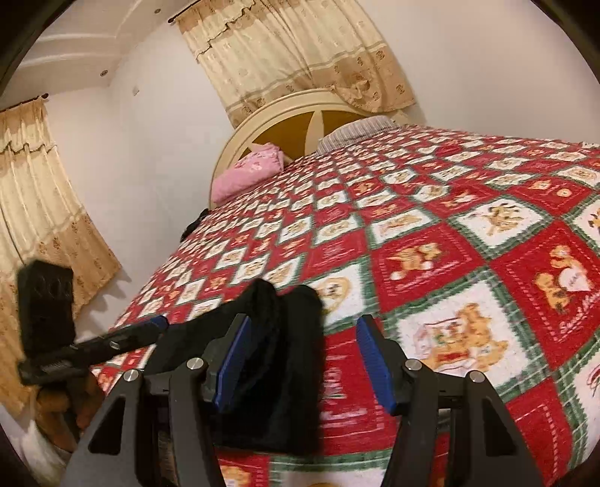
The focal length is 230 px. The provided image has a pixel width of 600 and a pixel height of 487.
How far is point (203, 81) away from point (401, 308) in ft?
7.489

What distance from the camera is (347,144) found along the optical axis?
4.406 feet

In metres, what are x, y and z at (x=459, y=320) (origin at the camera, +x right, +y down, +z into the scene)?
(0.101, 0.041, 0.120)

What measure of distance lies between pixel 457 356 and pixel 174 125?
2.453 meters

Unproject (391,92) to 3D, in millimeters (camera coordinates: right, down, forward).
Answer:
(683, -1273, 1351)

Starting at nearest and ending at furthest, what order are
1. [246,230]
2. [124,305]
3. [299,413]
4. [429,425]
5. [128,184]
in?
[429,425] → [299,413] → [246,230] → [124,305] → [128,184]

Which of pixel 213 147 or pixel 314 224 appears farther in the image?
pixel 213 147

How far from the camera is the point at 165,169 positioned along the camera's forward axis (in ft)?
6.297

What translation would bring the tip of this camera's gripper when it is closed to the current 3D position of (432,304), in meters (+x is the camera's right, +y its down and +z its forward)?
(0.091, -0.003, 0.014)

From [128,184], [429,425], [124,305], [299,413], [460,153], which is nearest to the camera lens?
[429,425]

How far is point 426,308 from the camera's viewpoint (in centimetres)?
14.4

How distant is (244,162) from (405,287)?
5.337 ft

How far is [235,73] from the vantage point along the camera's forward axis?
140.5 centimetres

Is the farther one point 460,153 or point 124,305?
point 124,305

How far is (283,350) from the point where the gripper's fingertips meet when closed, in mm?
57

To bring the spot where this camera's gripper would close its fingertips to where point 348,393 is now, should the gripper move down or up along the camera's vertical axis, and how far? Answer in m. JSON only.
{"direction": "down", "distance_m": 0.054}

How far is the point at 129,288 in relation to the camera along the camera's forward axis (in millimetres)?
1476

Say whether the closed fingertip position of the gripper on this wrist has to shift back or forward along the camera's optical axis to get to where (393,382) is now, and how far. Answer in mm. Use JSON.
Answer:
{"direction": "back", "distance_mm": 62}

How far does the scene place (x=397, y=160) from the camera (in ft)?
2.072

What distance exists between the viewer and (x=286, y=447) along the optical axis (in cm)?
10.6

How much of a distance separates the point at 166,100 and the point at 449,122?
101.28 inches

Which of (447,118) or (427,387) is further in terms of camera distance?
(447,118)

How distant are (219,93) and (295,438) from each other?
2174 millimetres

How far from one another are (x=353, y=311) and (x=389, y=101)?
1.844 metres

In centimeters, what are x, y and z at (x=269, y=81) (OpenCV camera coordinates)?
(-26.9, -144.1, 146.8)

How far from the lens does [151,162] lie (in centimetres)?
188.2

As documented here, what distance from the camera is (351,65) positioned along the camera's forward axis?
51.59 inches
